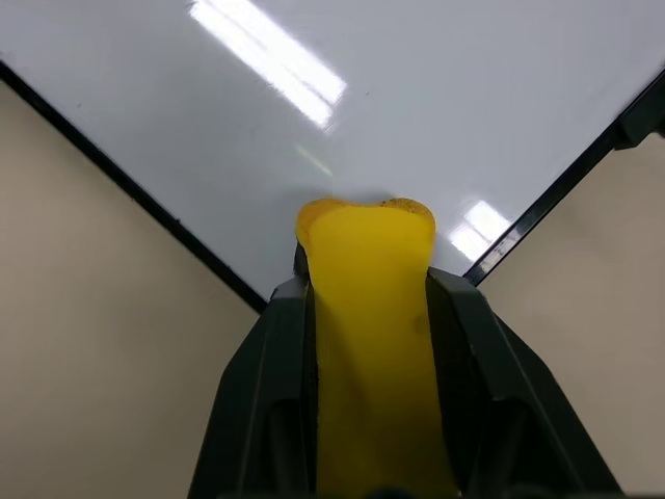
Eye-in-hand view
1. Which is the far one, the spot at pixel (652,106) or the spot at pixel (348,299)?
the spot at pixel (652,106)
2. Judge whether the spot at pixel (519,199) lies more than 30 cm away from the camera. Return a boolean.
false
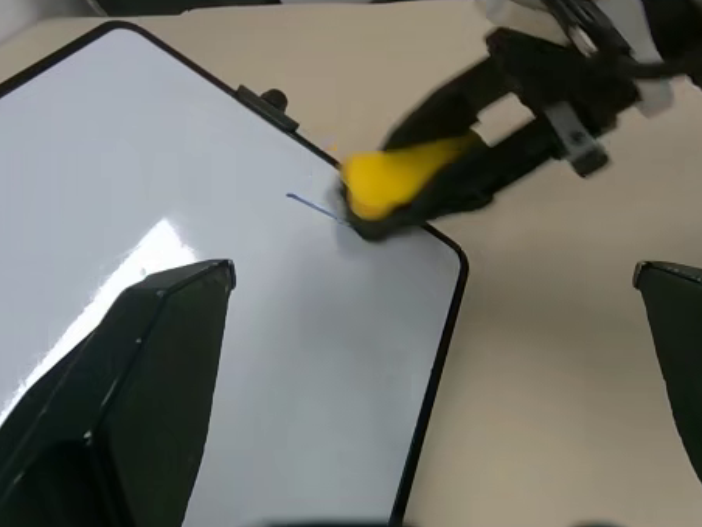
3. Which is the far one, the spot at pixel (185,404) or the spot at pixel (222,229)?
the spot at pixel (222,229)
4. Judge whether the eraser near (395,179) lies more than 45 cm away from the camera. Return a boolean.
false
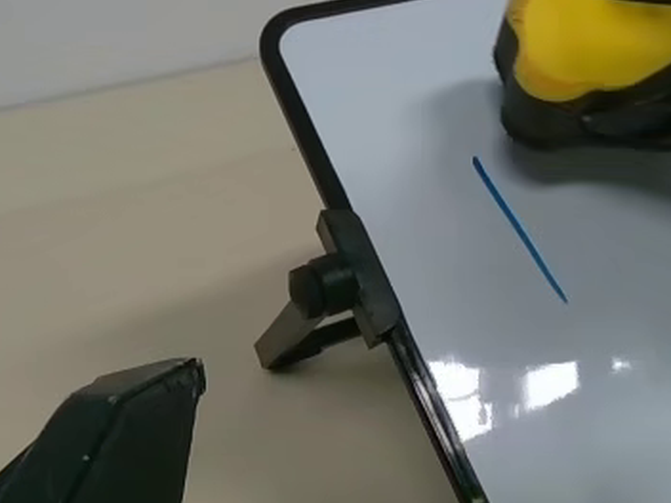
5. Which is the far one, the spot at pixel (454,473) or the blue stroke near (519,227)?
the blue stroke near (519,227)
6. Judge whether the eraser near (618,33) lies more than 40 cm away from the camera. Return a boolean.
false
